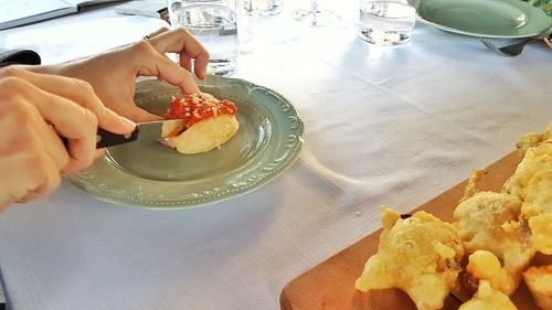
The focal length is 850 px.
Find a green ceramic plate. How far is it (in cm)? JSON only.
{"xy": [207, 169], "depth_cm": 94.0}
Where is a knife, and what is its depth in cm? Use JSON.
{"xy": [120, 138], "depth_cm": 84.3}
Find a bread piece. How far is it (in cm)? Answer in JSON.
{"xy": [199, 124], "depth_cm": 96.9}
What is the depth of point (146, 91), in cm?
106.3
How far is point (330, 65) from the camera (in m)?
1.24
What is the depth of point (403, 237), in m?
0.75
